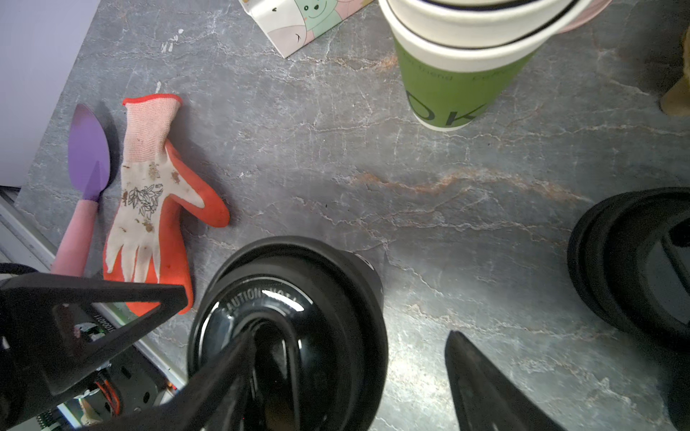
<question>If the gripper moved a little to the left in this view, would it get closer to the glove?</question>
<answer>yes</answer>
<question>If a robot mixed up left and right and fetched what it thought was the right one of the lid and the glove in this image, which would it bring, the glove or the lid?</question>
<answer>the glove</answer>
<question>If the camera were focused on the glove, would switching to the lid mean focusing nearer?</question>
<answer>yes</answer>
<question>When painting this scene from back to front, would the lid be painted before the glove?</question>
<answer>no</answer>
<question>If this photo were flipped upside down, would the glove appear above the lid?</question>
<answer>no</answer>
